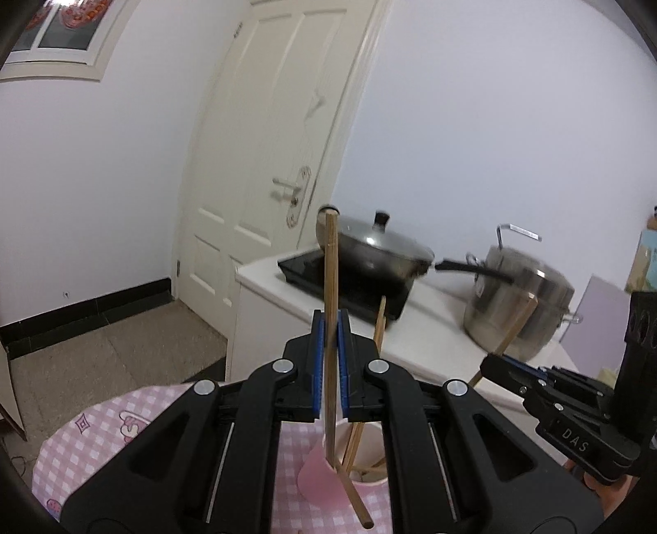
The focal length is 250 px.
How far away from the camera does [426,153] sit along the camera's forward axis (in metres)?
0.78

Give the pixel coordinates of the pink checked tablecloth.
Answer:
[95, 436]

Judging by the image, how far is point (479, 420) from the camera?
5.2 centimetres

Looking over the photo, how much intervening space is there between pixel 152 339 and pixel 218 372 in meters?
0.43

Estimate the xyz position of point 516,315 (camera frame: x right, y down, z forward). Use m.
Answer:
(0.410, 0.136, 0.440)

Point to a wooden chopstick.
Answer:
(329,267)

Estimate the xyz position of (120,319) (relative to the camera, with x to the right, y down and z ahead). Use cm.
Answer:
(-122.6, 38.7, 107.1)

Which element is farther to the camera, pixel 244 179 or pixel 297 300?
pixel 244 179

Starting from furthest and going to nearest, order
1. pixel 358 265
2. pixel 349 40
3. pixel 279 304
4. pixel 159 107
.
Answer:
pixel 159 107 > pixel 349 40 > pixel 358 265 > pixel 279 304

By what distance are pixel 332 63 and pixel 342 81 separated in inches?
4.40

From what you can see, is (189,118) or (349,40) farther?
(189,118)

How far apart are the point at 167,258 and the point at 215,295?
48.4cm

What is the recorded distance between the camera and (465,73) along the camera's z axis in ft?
2.14

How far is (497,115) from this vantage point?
0.64 meters

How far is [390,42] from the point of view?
2.399 ft

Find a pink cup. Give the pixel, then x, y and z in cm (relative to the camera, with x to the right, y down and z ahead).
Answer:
(361, 460), at (3.6, 23.8, 21.9)

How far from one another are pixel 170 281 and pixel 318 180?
127.7 cm

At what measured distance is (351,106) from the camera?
843 millimetres

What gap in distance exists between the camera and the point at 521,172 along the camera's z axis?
2.126ft

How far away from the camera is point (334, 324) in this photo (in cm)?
11.1
